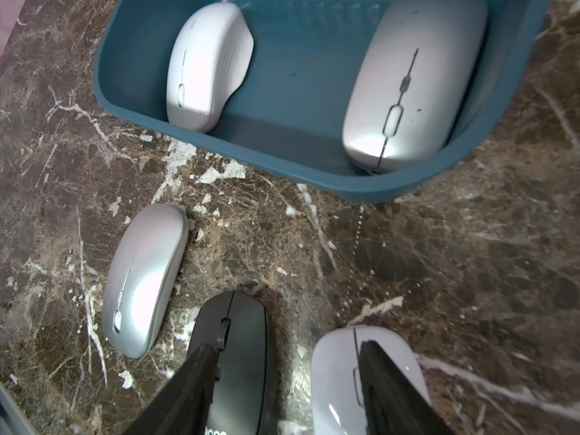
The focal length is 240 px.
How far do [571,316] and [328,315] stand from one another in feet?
0.370

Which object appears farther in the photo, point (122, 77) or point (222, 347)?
point (122, 77)

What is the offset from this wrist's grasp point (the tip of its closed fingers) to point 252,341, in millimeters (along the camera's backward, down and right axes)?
(-47, 17, -20)

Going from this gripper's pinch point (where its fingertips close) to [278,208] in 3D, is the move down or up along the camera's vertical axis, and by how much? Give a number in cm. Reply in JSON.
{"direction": "up", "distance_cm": 5.7}

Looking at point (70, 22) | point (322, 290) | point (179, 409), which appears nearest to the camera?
point (179, 409)

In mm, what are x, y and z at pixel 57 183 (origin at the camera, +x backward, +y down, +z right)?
(-276, -37, -271)

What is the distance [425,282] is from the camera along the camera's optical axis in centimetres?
13.8

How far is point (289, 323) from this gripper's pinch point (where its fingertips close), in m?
0.064

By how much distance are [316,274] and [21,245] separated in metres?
0.355

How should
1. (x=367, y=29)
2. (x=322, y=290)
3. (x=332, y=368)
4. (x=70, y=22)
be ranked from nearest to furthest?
(x=332, y=368) < (x=322, y=290) < (x=367, y=29) < (x=70, y=22)

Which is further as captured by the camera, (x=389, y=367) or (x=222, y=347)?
(x=222, y=347)

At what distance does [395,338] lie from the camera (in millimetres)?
125

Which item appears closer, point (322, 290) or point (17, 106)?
point (322, 290)

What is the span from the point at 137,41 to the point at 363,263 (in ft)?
0.749

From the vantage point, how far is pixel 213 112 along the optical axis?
0.624 ft

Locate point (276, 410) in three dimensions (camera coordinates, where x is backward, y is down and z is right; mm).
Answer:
(-145, 108, -9)

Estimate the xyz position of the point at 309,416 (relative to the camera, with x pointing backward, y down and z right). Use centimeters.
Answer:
(-14.4, 11.0, 1.1)

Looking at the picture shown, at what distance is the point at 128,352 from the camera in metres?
0.180

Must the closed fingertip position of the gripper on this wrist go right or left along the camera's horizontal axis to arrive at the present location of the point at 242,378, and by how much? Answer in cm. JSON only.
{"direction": "left", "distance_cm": 2.5}

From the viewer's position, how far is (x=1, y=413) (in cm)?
23.6

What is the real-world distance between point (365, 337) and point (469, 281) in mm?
62

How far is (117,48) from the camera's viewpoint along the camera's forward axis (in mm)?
179

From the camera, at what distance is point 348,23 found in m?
0.182

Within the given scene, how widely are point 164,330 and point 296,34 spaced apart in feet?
0.800

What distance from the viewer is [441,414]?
125mm

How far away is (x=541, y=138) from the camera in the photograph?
0.434 feet

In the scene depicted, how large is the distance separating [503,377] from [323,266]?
3.89 inches
